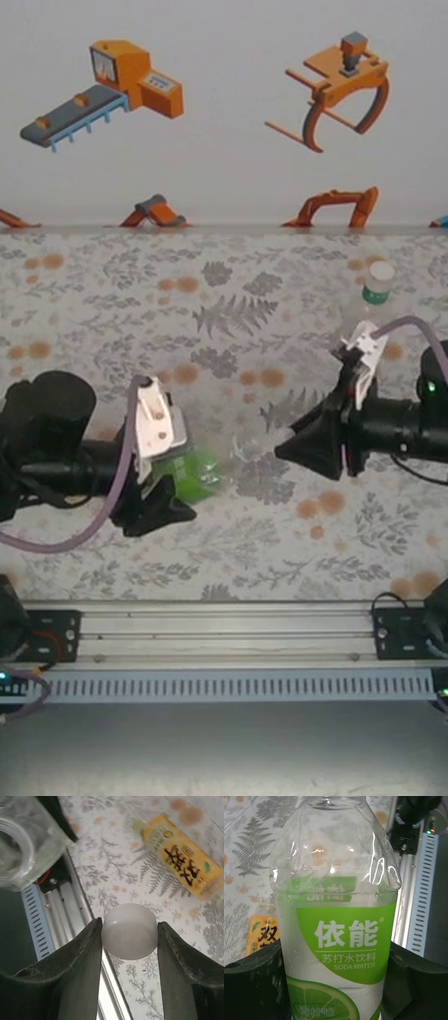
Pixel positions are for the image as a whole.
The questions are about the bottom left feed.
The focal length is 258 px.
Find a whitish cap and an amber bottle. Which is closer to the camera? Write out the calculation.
Whitish cap: pixel (129, 930), depth ≈ 13.6 cm
Amber bottle: pixel (183, 865), depth ≈ 40.2 cm
Compare the depths: 13.6 < 40.2
Answer: whitish cap
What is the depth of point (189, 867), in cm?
39.6
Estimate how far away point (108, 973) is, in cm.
43.7
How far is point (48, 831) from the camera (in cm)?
14.9
